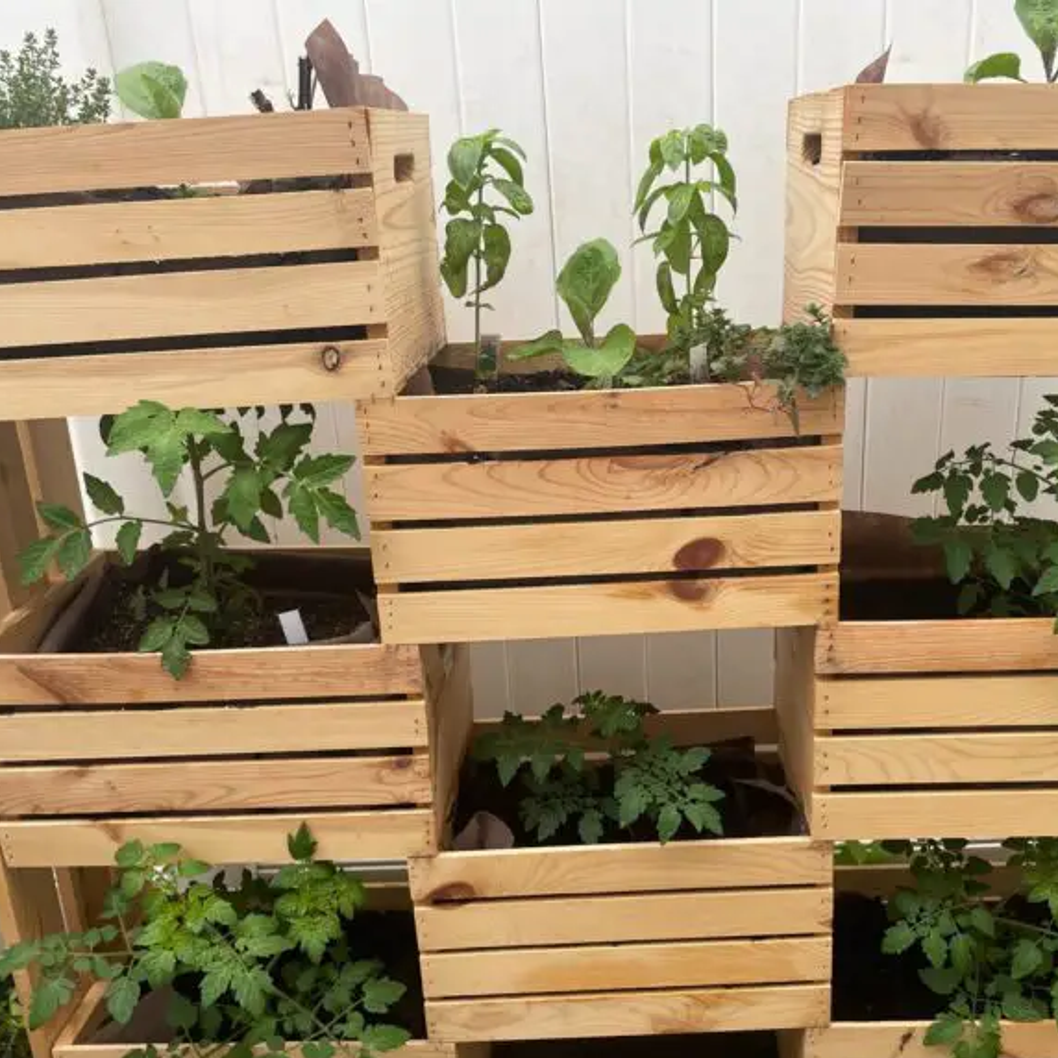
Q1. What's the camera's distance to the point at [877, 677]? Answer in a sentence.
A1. The point at [877, 677] sits about 1.52 m away.

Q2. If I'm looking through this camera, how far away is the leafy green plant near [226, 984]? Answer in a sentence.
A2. The depth is 1.49 m.

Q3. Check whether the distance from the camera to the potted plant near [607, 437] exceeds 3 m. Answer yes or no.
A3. no

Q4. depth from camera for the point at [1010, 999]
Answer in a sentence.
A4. I'd say 1.62 m.

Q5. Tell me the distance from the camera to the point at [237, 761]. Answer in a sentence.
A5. I'd estimate 1.55 m.

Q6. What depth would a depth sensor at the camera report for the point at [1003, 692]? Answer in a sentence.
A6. It's roughly 1.52 m from the lens.

